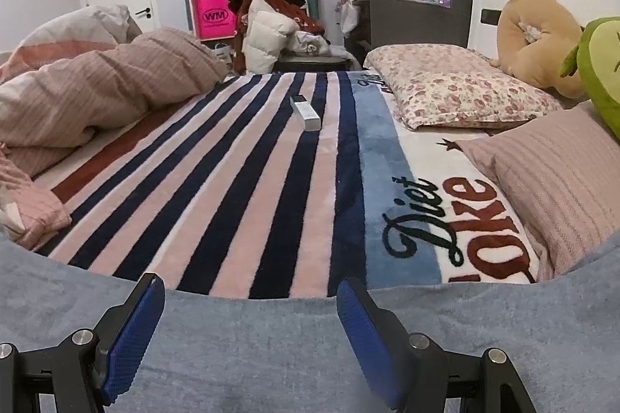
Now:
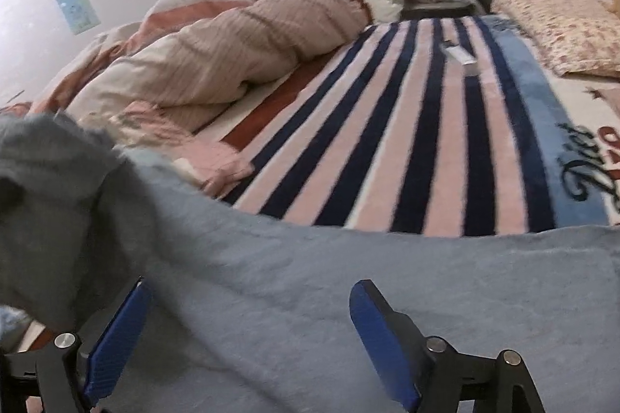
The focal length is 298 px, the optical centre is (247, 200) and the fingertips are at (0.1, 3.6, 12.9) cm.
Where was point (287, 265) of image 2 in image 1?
[65, 312]
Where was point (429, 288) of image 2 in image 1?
[197, 351]
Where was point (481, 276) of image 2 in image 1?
[260, 340]
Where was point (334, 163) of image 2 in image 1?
[143, 218]
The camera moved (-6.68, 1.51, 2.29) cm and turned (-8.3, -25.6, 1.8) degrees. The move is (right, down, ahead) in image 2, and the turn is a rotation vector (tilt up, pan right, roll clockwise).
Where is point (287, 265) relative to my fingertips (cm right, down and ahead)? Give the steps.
In image 1: (65, 312)
Lens distortion: too large to triangulate
Depth by eye: about 20.7 cm
Right of the camera = (x - centre x) * depth / focal length = (287 - 247) * 20.7 / 298 = 2.8 cm
Down from the camera = (y - centre y) * depth / focal length = (265 - 200) * 20.7 / 298 = 4.5 cm
Offset = (right, down, depth) - fingertips = (2.8, 4.5, 20.7) - (0.1, 3.6, 12.9) = (2.7, 0.9, 7.8) cm
Is that point where the fingertips would close? no
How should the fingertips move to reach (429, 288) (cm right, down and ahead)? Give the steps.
In image 1: (197, 351)
Lens distortion: too large to triangulate
Depth by eye: about 15.8 cm
Right of the camera: about 11.6 cm
Down from the camera: about 5.6 cm
Offset = (right, down, depth) - fingertips = (11.6, 5.6, 15.8) - (0.1, 3.6, 12.9) = (11.5, 2.0, 2.9) cm
Is that point where the fingertips would close? no
